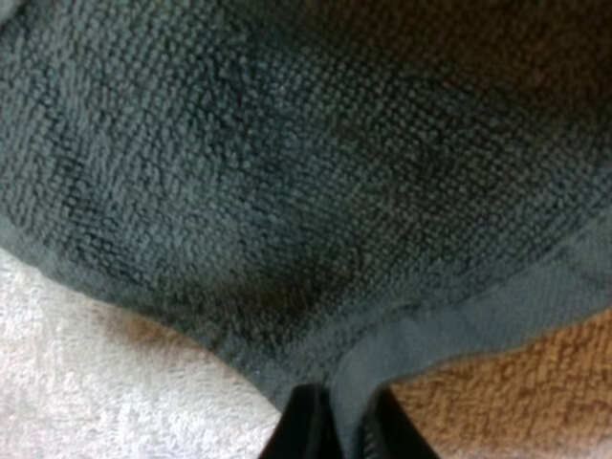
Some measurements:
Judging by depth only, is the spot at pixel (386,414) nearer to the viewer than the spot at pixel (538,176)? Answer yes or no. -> Yes.
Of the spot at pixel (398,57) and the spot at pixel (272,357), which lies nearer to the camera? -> The spot at pixel (398,57).
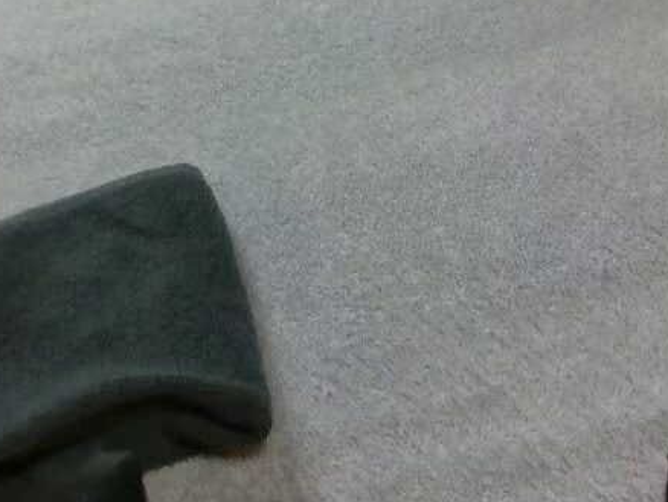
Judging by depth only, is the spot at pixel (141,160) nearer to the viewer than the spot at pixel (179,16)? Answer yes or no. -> Yes.
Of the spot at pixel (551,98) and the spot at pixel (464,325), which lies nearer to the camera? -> The spot at pixel (464,325).
